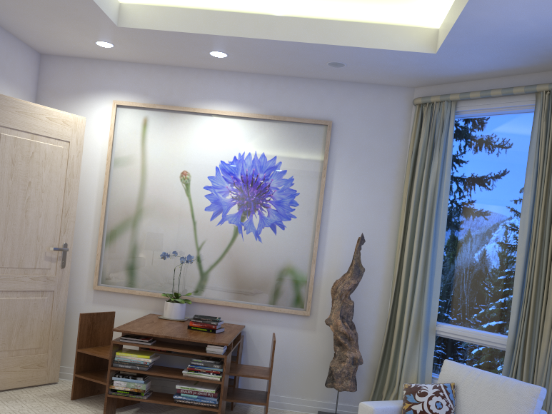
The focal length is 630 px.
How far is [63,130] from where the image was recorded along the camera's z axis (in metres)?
4.61

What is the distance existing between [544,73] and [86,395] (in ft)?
12.3

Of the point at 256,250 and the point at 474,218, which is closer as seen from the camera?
the point at 474,218

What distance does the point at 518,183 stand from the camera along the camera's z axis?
4.16 meters

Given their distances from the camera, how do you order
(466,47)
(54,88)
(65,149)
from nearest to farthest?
(466,47), (65,149), (54,88)

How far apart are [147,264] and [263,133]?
1.33m

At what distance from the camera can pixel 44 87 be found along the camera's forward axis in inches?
195

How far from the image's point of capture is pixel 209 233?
480 centimetres

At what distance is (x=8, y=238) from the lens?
4.28m

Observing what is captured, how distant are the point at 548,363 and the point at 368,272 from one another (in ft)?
4.79

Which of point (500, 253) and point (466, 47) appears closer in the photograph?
point (466, 47)

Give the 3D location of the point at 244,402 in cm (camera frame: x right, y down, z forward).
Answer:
(-21, 129, 409)

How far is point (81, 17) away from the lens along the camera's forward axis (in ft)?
13.1

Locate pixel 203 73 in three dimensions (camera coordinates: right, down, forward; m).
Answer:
(-0.55, -1.01, 4.89)

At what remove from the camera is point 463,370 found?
134 inches

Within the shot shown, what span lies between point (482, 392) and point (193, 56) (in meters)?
2.94

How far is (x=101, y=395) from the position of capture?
450 cm

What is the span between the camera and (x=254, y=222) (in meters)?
4.78

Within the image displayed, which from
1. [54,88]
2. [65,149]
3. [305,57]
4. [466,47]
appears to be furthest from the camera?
[54,88]

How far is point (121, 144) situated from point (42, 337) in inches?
61.7

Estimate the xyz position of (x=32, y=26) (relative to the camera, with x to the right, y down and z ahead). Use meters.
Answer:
(-1.62, -1.20, 4.27)

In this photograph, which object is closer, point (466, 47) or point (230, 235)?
point (466, 47)

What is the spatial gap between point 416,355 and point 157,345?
5.96ft
